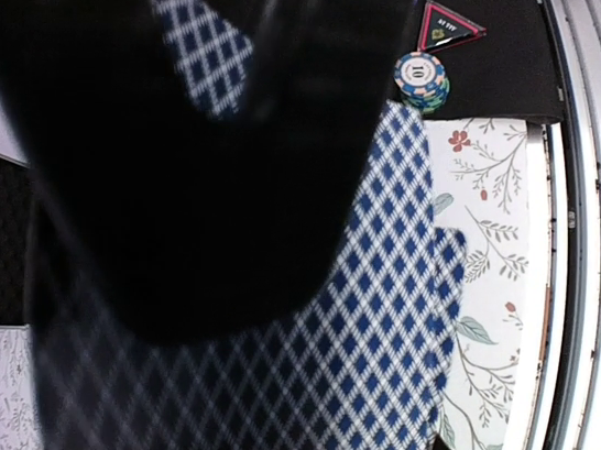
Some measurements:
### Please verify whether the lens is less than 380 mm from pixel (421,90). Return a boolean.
true

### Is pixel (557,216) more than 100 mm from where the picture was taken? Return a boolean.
true

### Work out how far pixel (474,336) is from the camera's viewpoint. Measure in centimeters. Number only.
24.8

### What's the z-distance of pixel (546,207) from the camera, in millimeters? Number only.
261

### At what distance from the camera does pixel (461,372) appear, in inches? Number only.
9.7

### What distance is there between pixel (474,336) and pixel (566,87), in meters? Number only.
0.226

